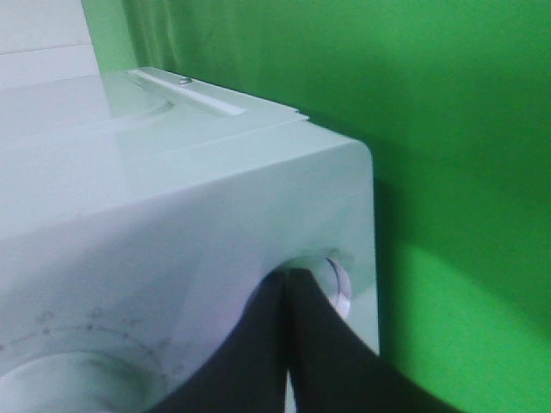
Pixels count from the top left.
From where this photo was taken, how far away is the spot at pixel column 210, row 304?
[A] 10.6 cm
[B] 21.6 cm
[A] 10.6 cm
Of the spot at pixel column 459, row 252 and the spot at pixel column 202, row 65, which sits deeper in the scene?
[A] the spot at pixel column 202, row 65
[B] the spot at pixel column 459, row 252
[A] the spot at pixel column 202, row 65
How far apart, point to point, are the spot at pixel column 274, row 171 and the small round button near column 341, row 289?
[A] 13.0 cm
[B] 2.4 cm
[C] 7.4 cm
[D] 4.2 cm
[D] 4.2 cm
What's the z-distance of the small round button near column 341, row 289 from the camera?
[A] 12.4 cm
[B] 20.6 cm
[A] 12.4 cm
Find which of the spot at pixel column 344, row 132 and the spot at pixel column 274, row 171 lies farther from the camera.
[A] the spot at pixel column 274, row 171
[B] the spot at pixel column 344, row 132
[B] the spot at pixel column 344, row 132
